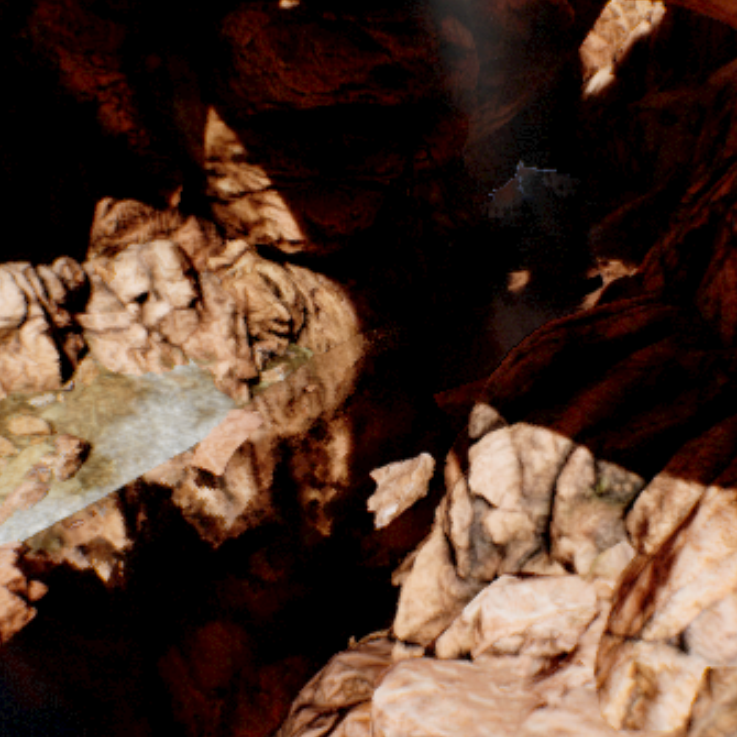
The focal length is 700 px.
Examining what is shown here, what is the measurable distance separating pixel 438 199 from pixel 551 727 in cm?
4187

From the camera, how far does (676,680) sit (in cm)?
678

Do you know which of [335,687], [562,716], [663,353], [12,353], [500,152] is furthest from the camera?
[500,152]

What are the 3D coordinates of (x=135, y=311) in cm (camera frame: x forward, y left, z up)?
(2753, 869, 218)

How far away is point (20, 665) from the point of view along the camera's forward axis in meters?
16.6

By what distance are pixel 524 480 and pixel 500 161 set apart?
172ft

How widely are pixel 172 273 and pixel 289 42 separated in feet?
31.6

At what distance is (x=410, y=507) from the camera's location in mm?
19010

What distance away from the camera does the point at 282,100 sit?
88.2 feet

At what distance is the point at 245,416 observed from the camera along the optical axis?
1001 inches

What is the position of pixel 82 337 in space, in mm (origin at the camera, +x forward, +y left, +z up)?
(27135, 10464, 1159)

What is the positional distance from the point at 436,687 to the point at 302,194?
2418 cm

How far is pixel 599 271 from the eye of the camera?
33824 millimetres

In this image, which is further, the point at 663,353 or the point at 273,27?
the point at 273,27

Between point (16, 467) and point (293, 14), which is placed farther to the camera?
point (293, 14)

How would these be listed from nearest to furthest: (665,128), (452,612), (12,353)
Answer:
(452,612), (12,353), (665,128)

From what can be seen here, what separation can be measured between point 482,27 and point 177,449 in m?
22.6

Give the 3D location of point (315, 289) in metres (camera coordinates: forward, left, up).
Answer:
(31.67, 2.21, 3.55)

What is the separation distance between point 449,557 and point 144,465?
15.5 m

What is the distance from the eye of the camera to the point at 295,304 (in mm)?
29930

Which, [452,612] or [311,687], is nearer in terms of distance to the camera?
[452,612]

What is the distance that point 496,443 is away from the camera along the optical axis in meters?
10.6

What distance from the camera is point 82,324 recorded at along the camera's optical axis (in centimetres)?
2730
